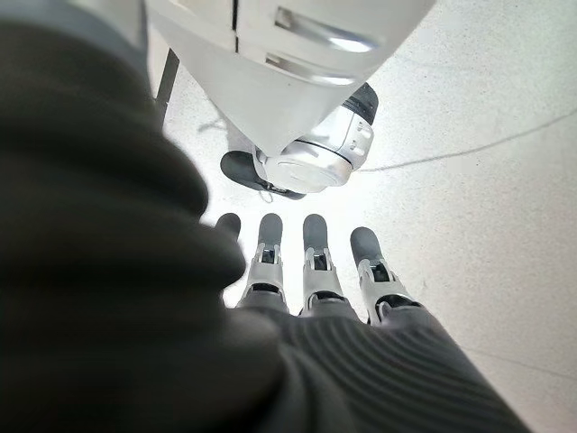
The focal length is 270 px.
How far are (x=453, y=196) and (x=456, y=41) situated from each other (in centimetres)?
29.5

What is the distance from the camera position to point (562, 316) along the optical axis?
22.18 inches

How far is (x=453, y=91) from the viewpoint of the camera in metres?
0.509

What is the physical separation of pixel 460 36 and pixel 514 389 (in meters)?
0.762

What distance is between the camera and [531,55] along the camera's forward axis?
0.501 meters

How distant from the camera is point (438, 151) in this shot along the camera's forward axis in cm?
52.4

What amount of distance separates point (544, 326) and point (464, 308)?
196mm

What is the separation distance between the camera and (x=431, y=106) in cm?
51.0

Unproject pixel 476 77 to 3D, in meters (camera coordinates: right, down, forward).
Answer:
(0.407, -0.279, 0.507)

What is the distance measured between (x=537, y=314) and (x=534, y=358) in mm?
107

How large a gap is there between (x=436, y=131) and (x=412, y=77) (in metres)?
0.114

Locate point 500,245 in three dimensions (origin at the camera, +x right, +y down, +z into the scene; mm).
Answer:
(485, 51, 545)

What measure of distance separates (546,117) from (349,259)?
48.2 centimetres

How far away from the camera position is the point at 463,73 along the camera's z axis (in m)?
0.505

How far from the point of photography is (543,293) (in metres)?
0.556

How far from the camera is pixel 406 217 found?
54.1cm

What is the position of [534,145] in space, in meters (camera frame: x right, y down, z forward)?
(0.536, -0.151, 0.520)

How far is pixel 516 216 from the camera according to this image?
53.8cm
